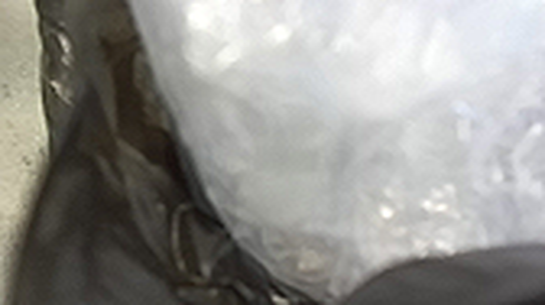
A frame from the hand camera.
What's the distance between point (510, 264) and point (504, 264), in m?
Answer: 0.003m
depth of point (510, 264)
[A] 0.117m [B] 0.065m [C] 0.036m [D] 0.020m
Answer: A
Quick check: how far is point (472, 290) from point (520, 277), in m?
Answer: 0.023m
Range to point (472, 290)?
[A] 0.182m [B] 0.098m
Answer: B
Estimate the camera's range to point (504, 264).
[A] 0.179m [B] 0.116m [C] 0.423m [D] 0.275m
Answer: B
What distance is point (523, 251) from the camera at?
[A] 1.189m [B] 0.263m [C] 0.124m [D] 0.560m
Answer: C
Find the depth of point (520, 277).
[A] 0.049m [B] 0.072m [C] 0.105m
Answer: C
